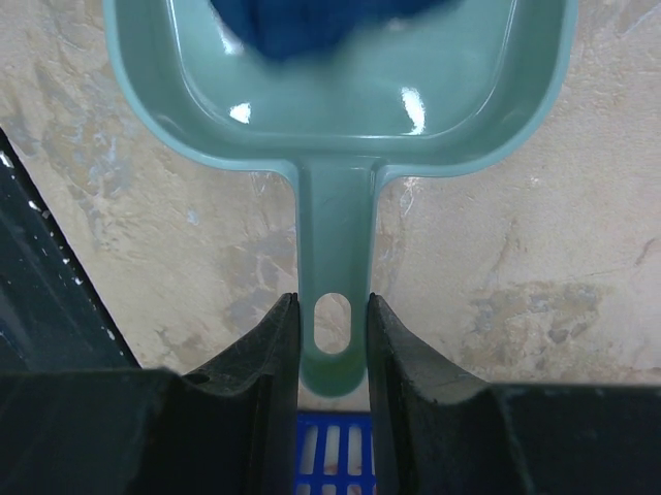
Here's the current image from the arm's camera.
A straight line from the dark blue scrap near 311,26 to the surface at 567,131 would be 5.0in long.
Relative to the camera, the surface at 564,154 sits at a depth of 7.5in.
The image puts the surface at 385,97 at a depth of 5.8in.
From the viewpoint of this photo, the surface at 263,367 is 3.2in away.
